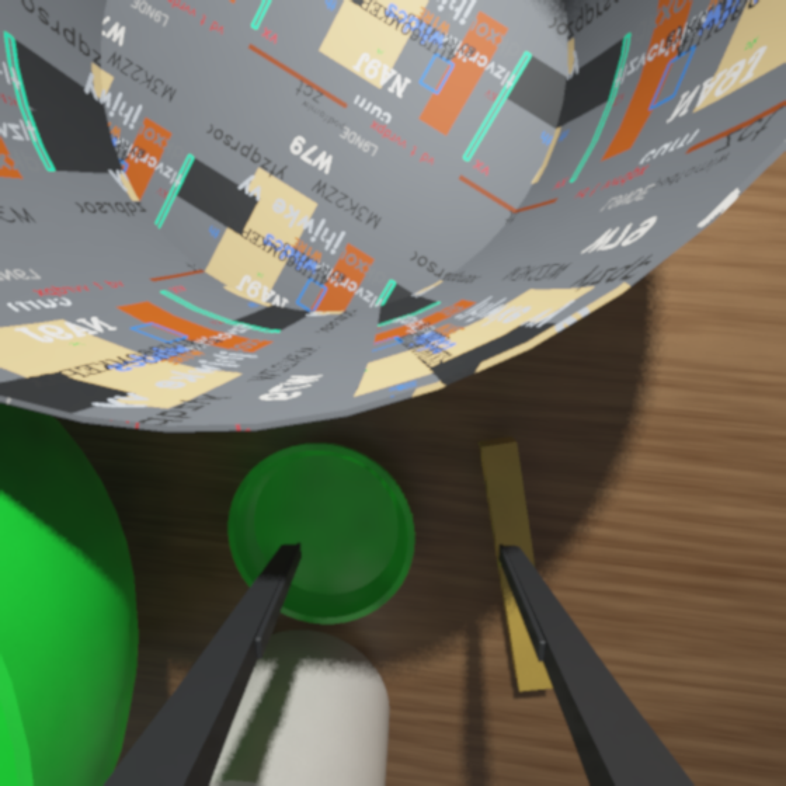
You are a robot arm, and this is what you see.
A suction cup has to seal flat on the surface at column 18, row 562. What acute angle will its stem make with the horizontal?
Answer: 2°
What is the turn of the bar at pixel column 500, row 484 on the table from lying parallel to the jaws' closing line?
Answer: 80°
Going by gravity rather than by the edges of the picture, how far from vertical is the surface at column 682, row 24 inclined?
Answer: 14°
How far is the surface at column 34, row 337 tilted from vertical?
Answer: 10°
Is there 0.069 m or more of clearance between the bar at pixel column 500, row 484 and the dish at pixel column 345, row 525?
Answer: no
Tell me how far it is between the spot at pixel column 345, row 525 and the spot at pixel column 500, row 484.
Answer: 0.068 m
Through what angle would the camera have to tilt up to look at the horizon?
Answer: 81°
